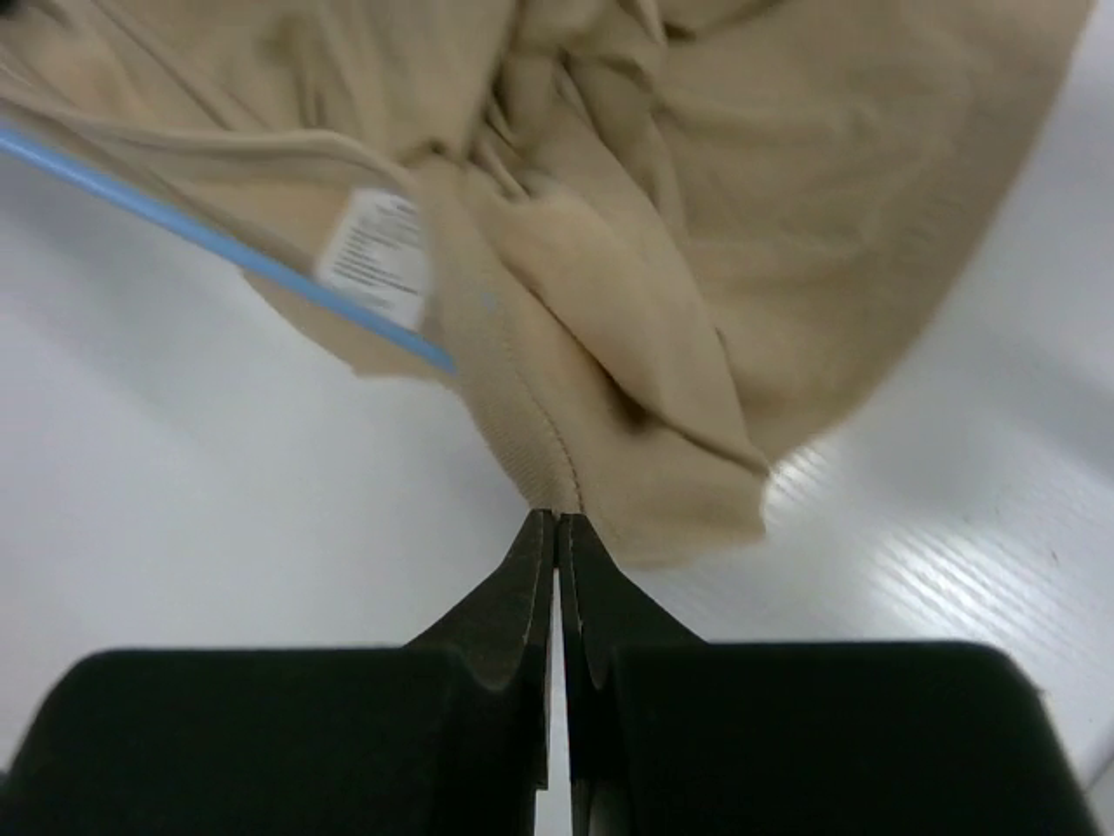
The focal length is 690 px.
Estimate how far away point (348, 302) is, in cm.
19.1
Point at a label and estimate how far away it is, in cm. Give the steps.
Location: (375, 260)
Edges: (364, 305), (414, 205)
Apparent size = sqrt((414 - 364)^2 + (305 - 205)^2) = 112 px
True size: about 3.1 cm
Depth = focal length * true size / apparent size = 690 * 3.1 / 112 = 19.1 cm
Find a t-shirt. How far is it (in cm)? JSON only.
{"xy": [801, 244], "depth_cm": 24.4}
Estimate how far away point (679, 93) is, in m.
0.248
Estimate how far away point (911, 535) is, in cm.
24.5
